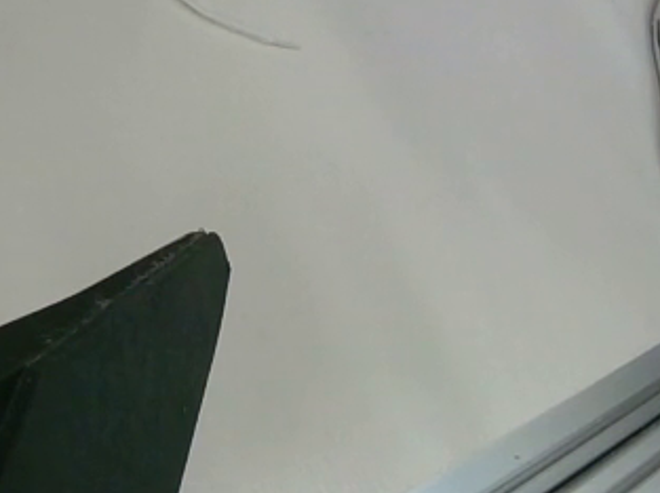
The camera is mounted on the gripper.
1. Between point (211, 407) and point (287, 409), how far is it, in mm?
35 millimeters
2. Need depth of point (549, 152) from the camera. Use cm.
54.5 centimeters
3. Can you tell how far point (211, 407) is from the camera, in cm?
38.8 centimeters
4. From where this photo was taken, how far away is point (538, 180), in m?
0.530 meters
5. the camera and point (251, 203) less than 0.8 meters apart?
Yes
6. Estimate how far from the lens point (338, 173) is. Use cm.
46.8 centimeters
